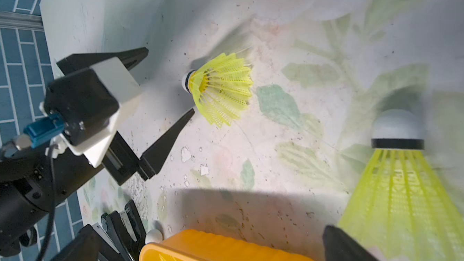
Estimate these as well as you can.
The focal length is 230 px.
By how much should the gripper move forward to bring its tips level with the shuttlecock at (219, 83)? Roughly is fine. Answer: Looking down the gripper's axis, the fingertips are behind the shuttlecock at (219, 83) by 0.18 m.
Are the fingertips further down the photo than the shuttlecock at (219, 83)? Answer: Yes.
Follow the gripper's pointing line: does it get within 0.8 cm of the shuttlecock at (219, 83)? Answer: No
